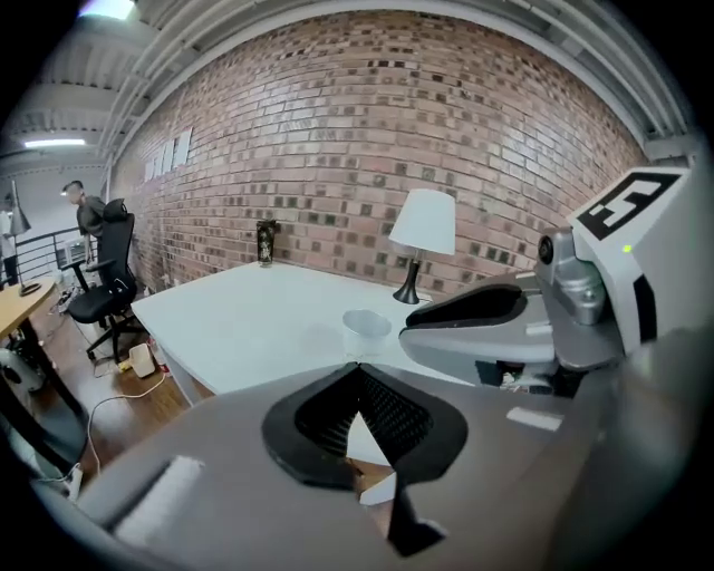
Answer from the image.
### Distance between the point at column 259, row 142 and the cup @ column 366, row 326 please
(Unit: mm) Use a full sentence.
The actual distance between the point at column 259, row 142 and the cup @ column 366, row 326 is close to 1004 millimetres.

### Please compare the point at column 259, row 142 and the cup @ column 366, row 326 and say which is nearer to the camera. Use a full sentence.
Between the cup @ column 366, row 326 and the point at column 259, row 142, the nearer to the camera turns out to be the cup @ column 366, row 326.

### Need depth of the point at column 327, row 277 from the camera. (Unit: mm) Use a full sentence.
The estimated depth of the point at column 327, row 277 from the camera is 701 millimetres.

